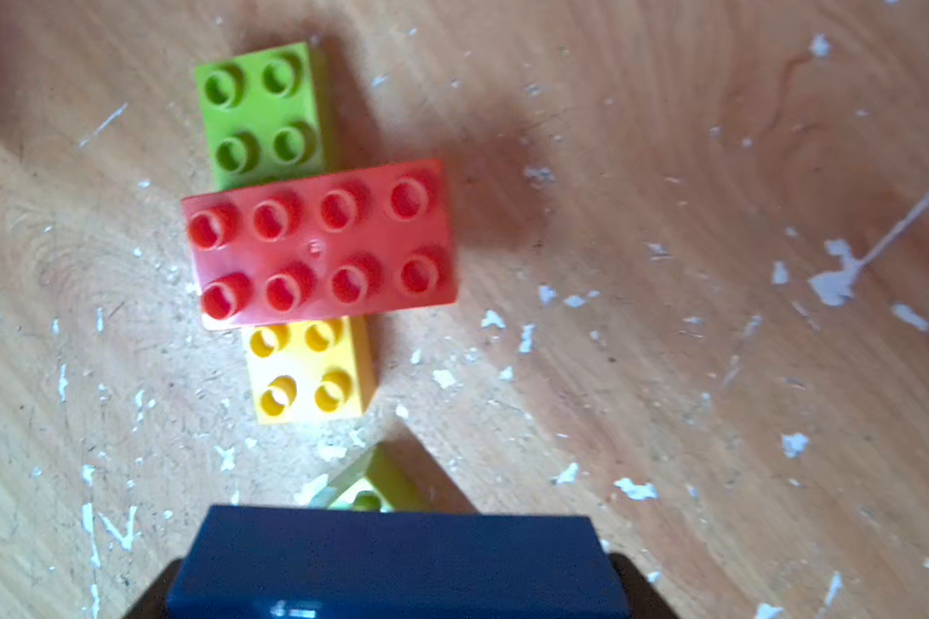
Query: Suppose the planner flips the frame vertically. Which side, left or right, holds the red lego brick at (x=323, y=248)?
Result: Left
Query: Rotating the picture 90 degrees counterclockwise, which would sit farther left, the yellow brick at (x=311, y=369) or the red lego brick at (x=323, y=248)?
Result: The red lego brick
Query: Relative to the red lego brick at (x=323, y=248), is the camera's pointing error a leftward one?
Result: No
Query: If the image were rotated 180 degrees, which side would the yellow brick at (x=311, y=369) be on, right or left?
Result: Right
